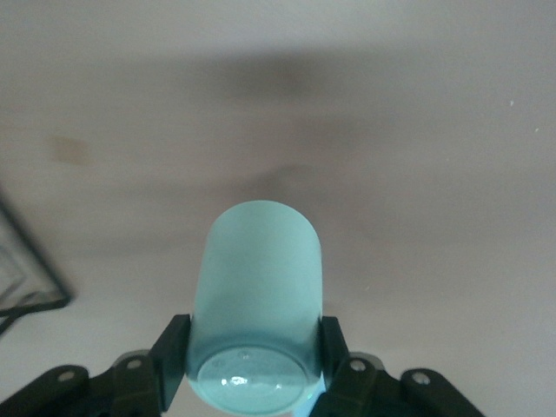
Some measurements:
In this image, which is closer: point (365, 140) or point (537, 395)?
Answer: point (365, 140)
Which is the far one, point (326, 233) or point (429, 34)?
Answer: point (326, 233)
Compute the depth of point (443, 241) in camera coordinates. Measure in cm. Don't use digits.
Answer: thirty centimetres
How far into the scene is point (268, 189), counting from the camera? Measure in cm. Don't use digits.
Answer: twenty-eight centimetres
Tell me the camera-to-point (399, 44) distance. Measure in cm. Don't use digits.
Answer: twenty-three centimetres
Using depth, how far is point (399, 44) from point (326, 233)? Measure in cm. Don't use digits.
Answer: sixteen centimetres
